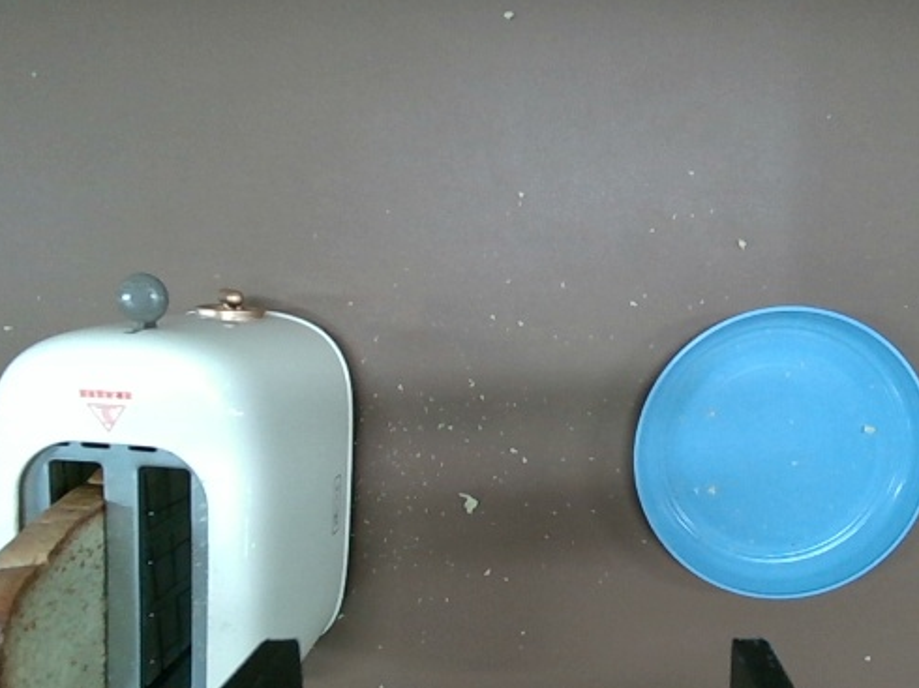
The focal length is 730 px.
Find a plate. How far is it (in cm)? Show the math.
Position in the image: (786, 445)
Edges: (784, 308), (784, 597)
Apparent size = 597 - 308 = 289 px
Physical size ≈ 19.7 cm
Distance = focal length · physical size / apparent size = 730 · 19.7 / 289 = 49.8 cm
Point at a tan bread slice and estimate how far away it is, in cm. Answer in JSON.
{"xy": [30, 613], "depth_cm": 29.1}
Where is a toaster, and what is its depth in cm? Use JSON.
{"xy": [210, 417], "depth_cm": 33.2}
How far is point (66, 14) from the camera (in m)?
0.46
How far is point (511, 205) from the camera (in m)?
0.48
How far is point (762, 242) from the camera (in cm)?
48.1
